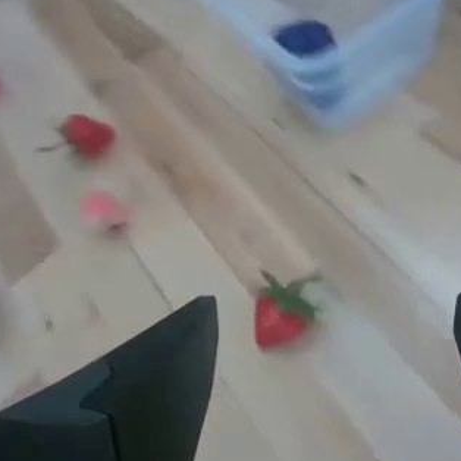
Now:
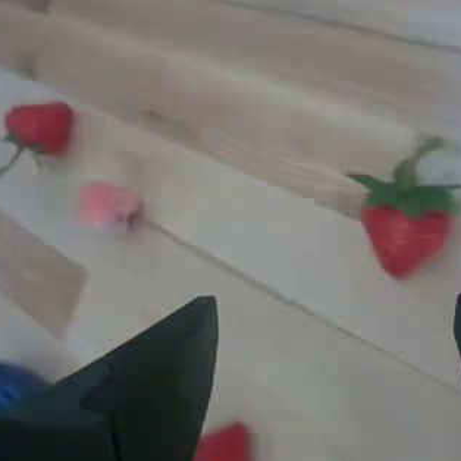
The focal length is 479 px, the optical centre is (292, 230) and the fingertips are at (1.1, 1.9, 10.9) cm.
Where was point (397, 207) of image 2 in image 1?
[278, 302]
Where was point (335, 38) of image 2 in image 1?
[300, 188]
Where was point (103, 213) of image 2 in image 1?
[98, 216]
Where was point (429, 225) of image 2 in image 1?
[291, 321]
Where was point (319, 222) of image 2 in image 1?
[231, 290]
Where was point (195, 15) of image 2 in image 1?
[226, 123]
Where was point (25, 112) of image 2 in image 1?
[85, 121]
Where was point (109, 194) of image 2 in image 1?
[109, 205]
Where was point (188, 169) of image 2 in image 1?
[169, 215]
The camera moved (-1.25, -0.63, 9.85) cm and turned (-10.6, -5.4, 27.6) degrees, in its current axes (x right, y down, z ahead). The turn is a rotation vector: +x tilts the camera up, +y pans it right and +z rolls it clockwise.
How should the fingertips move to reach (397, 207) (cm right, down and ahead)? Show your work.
Match in image 1: (278, 302)
Lens distortion: small
With the camera's turn undone = (278, 302) rotated by (10.6, 5.4, -27.6) degrees = (335, 204)
Parallax in x = 335 − 397 = -62 px
Pixels from centre = 335 − 292 = 43 px
Depth = (focal length × move right − pixels from centre × move ahead) / parallax = (479 × (-1.25) − 43 × 9.85) / (-62) = (-598.75 − 423.55) / (-62) = -1022.3 / (-62) = 16.5 cm
Right of the camera = (x − centre x) × depth / focal length = (397 − 292) × 16.5 / 479 = 3.6 cm
Down from the camera = (y − centre y) × depth / focal length = (207 − 230) × 16.5 / 479 = -0.8 cm
From the fingertips = (right, down, depth) − fingertips = (3.6, -0.8, 16.5) − (1.1, 1.9, 10.9) = (2.5, -2.7, 5.6) cm
Is that point where the fingertips would close? no
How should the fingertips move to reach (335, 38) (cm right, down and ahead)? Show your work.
Match in image 1: (300, 188)
Lens distortion: small
With the camera's turn undone = (300, 188) rotated by (10.6, 5.4, -27.6) degrees = (302, 89)
Parallax in y = 89 − 38 = 51 px
Pixels from centre = 89 − 230 = -141 px
Depth = (focal length × move down − pixels from centre × move ahead) / parallax = (479 × (-0.63) − (-141) × 9.85) / 51 = (-301.77 − (-1388.85)) / 51 = 1087.08 / 51 = 21.3 cm
Right of the camera = (x − centre x) × depth / focal length = (335 − 292) × 21.3 / 479 = 1.9 cm
Down from the camera = (y − centre y) × depth / focal length = (38 − 230) × 21.3 / 479 = -8.5 cm
From the fingertips = (right, down, depth) − fingertips = (1.9, -8.5, 21.3) − (1.1, 1.9, 10.9) = (0.8, -10.4, 10.4) cm
Is that point where the fingertips would close? no
